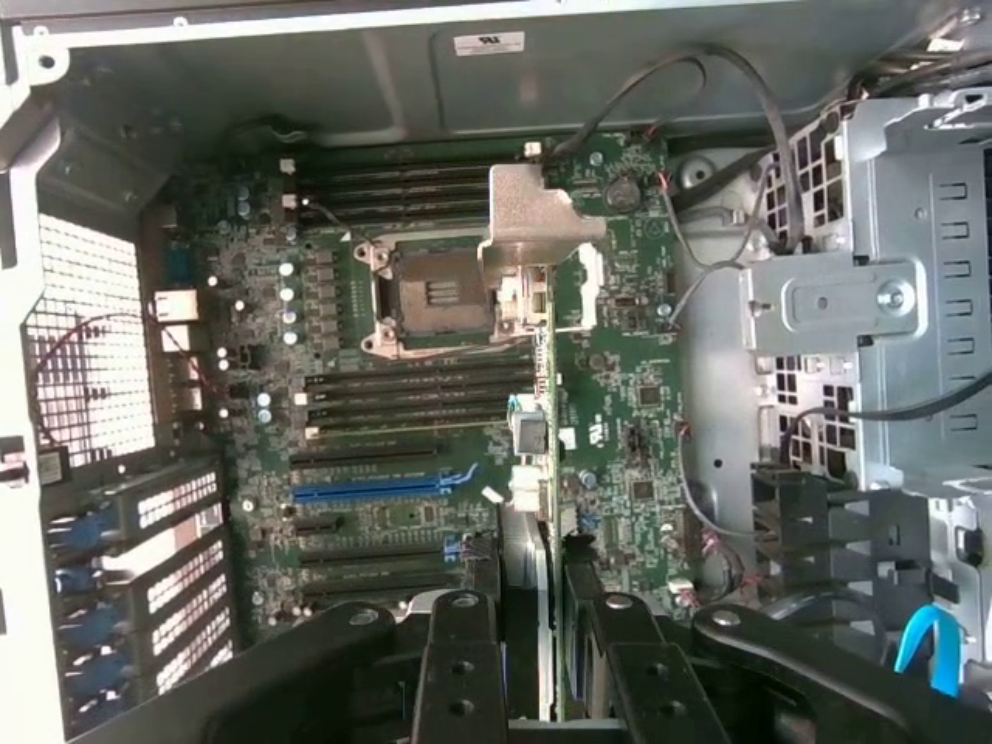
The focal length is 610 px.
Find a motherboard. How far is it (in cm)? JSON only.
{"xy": [400, 396], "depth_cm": 37.2}
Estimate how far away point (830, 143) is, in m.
0.31
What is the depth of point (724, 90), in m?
0.32
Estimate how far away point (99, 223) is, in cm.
30.2
